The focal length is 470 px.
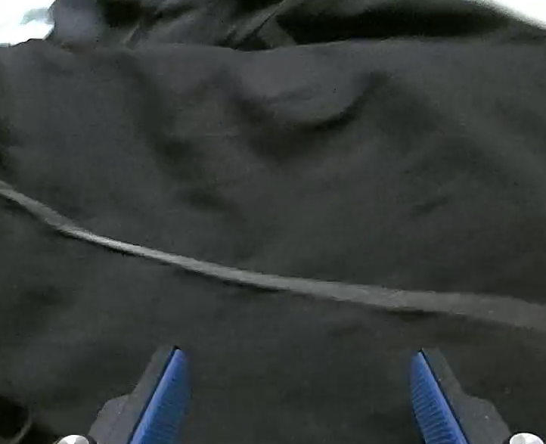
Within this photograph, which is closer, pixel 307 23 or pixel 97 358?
pixel 97 358

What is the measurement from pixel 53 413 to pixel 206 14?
0.761 ft

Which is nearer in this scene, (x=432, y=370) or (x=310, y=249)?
(x=432, y=370)

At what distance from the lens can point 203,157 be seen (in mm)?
201

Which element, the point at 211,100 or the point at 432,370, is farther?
the point at 211,100

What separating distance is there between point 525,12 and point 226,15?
0.181m

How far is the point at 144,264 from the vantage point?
18.9 centimetres

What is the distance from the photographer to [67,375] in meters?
0.171

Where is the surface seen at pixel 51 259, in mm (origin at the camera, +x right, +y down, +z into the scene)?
(-101, 16, 195)

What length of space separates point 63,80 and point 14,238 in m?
0.087

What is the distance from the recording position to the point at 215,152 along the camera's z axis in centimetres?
20.1

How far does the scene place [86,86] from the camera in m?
0.221

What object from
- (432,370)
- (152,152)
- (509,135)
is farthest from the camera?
(152,152)

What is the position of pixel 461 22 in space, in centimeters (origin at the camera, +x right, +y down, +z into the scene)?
(9.0, -9.8, 19.9)

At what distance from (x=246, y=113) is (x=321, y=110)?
3.3 centimetres

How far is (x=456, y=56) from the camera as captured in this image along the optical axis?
0.184 m

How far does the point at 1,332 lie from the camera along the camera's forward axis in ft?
0.596

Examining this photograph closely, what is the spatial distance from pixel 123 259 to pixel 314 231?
0.270 feet

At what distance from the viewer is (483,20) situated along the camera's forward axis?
7.71 inches

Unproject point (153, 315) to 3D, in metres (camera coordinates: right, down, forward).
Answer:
(-0.047, 0.036, 0.177)

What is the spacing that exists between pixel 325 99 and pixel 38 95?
0.149 metres

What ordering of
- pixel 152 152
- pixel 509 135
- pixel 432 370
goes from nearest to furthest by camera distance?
pixel 432 370 → pixel 509 135 → pixel 152 152

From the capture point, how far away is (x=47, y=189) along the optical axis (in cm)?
20.6
